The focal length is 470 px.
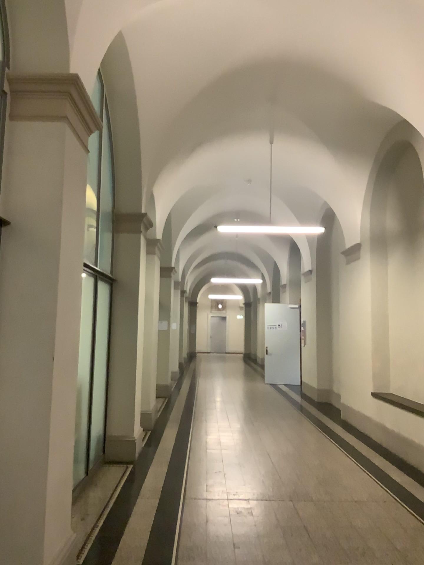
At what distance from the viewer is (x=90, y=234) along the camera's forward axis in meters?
4.69

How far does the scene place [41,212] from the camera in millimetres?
2709

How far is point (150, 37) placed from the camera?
4613 millimetres

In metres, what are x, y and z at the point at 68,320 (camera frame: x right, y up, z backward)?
(-0.83, -0.25, -2.75)

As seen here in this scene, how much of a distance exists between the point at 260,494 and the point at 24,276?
3108mm

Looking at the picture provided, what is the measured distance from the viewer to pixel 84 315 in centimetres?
477

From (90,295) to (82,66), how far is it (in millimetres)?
2498

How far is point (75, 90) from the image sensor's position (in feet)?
9.38

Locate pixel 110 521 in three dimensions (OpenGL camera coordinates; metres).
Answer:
(-0.81, -1.97, -3.81)

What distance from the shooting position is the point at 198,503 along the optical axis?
420 cm

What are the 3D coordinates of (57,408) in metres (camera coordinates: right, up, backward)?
(-0.86, -0.74, -2.64)

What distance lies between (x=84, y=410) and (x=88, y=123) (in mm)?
2833

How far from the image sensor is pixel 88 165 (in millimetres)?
3309

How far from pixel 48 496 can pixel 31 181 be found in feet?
5.78

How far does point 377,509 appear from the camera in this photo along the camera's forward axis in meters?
4.17

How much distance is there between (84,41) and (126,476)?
3.96 metres

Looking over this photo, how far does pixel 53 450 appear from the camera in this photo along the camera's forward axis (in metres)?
2.60
